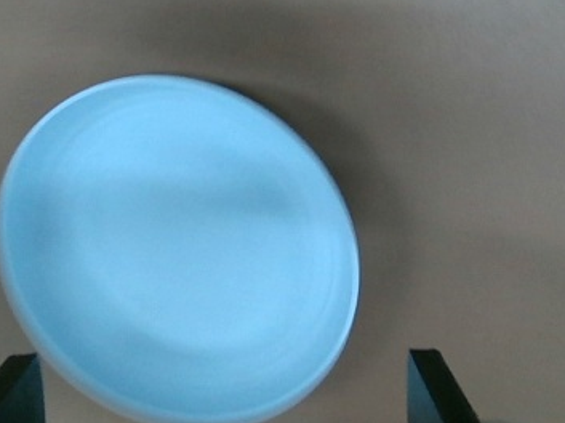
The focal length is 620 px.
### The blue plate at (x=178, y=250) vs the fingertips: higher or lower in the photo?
higher

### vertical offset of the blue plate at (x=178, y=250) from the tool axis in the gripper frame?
2.8 cm down

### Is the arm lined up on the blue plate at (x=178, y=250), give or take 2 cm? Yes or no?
no

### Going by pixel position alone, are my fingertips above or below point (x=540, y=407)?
above

